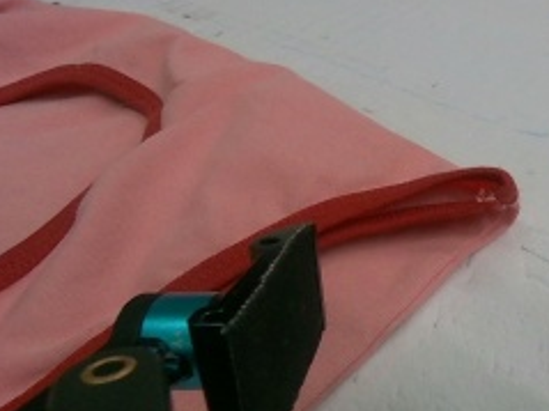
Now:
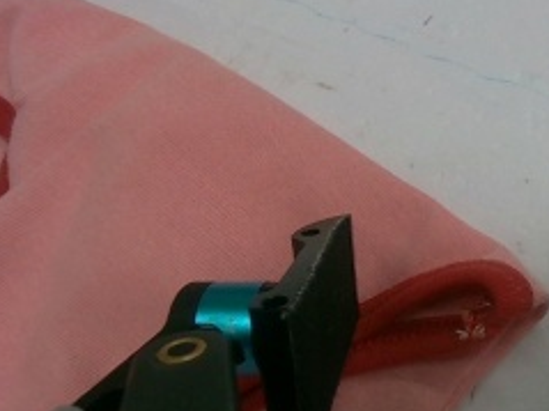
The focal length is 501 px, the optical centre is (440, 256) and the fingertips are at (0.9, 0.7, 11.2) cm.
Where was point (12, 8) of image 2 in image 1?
[171, 34]
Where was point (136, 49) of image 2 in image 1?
[255, 66]
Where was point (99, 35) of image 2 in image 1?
[230, 57]
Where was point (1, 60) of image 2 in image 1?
[155, 64]
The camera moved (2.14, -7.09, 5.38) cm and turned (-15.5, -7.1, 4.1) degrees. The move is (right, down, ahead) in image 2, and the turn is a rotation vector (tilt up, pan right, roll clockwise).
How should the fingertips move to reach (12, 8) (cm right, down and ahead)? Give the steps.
Match in image 1: (171, 34)
Lens distortion: small
Corrected for the turn = (171, 34) rotated by (15.5, 7.1, -4.1) degrees = (188, -111)
Parallax in x = 188 − 12 = 176 px
Pixels from centre = 188 − 440 = -252 px
Depth = (focal length × move right − pixels from centre × move ahead) / parallax = (501 × 2.14 − (-252) × 5.38) / 176 = (1072.14 − (-1355.76)) / 176 = 2427.9 / 176 = 13.8 cm
Right of the camera = (x − centre x) × depth / focal length = (12 − 440) × 13.8 / 501 = -11.8 cm
Down from the camera = (y − centre y) × depth / focal length = (8 − 256) × 13.8 / 501 = -6.8 cm
From the fingertips = (right, down, depth) − fingertips = (-11.8, -6.8, 13.8) − (0.9, 0.7, 11.2) = (-12.7, -7.5, 2.6) cm
Between the fingers? no
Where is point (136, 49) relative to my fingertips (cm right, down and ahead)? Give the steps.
Match in image 1: (255, 66)
Lens distortion: small
Corrected for the turn = (255, 66) rotated by (15.5, 7.1, -4.1) degrees = (282, -85)
Parallax in x = 282 − 136 = 146 px
Pixels from centre = 282 − 440 = -158 px
Depth = (focal length × move right − pixels from centre × move ahead) / parallax = (501 × 2.14 − (-158) × 5.38) / 146 = (1072.14 − (-850.04)) / 146 = 1922.18 / 146 = 13.2 cm
Right of the camera = (x − centre x) × depth / focal length = (136 − 440) × 13.2 / 501 = -8.0 cm
Down from the camera = (y − centre y) × depth / focal length = (49 − 256) × 13.2 / 501 = -5.5 cm
From the fingertips = (right, down, depth) − fingertips = (-8.0, -5.5, 13.2) − (0.9, 0.7, 11.2) = (-8.9, -6.2, 2.0) cm
Between the fingers? no
